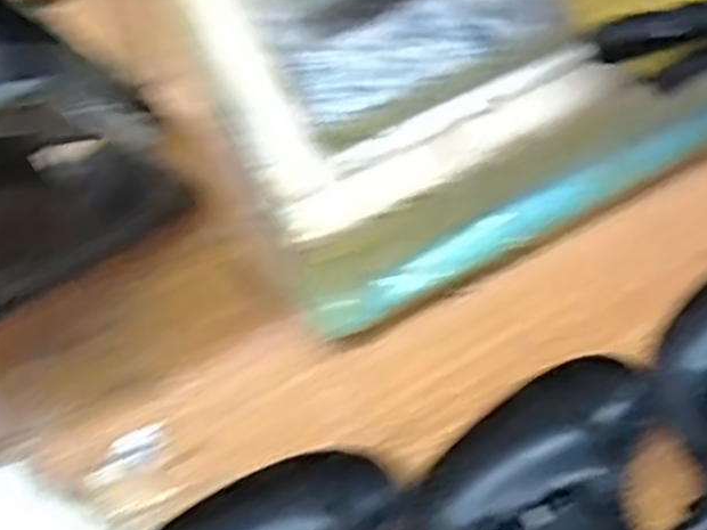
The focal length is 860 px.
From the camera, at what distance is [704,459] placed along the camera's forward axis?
0.265 metres

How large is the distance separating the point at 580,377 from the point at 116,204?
160mm

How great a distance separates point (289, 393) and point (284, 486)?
2.8 centimetres

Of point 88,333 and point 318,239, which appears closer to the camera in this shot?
point 318,239

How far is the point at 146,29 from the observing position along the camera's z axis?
319 millimetres

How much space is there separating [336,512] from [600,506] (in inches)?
3.21

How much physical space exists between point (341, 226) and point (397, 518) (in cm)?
9.2

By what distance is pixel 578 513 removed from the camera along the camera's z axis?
271mm

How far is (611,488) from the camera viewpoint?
0.888ft

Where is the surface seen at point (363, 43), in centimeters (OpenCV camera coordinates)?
(0.3, -7.5, 29.0)

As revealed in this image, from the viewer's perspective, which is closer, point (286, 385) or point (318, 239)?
point (318, 239)

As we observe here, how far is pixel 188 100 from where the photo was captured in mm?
315

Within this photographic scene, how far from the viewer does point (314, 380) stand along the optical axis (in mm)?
298

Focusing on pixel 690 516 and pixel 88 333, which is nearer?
pixel 690 516

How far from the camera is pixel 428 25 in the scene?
0.944 ft

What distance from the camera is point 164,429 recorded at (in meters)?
0.307

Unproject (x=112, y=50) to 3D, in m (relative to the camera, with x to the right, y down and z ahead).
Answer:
(-0.085, -0.078, 0.319)

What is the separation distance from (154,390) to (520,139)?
0.148 metres

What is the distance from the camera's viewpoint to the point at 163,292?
0.315 metres

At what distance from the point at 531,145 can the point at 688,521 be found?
125 mm

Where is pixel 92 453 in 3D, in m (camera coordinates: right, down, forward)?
(-0.082, 0.059, 0.310)
